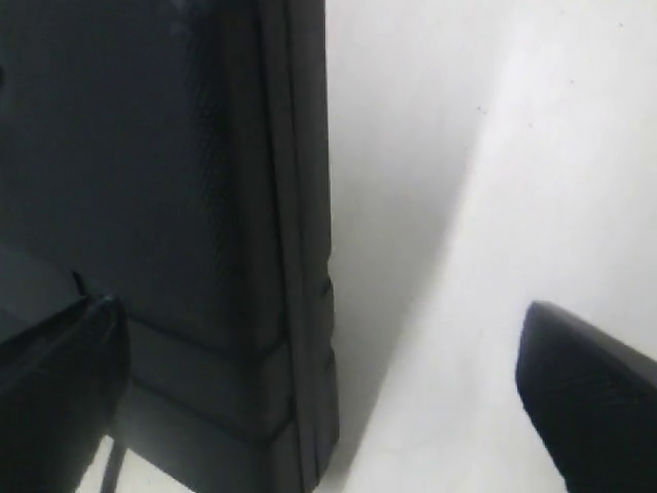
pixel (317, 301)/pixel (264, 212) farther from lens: Pixel (317, 301).
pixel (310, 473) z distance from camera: 20.7 cm.
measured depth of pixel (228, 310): 14.5 cm.
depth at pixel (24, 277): 21.1 cm.
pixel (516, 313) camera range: 22.2 cm.
